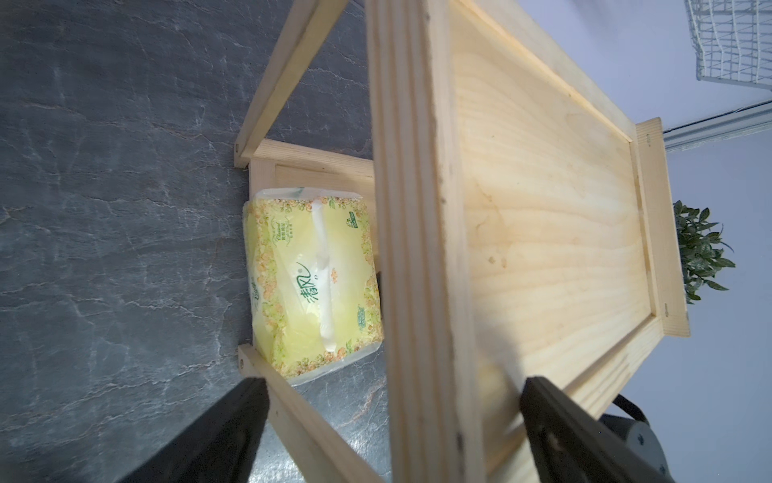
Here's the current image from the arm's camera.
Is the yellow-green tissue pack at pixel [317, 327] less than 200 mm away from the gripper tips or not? Yes
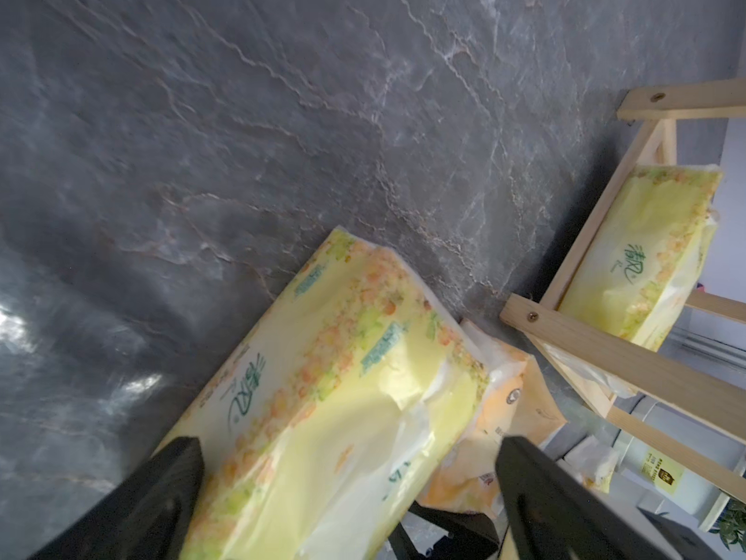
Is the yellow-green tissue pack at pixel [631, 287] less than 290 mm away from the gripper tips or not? Yes
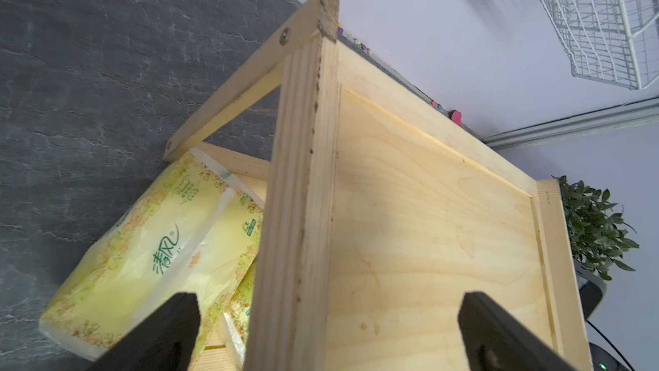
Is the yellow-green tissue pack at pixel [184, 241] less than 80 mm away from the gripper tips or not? No
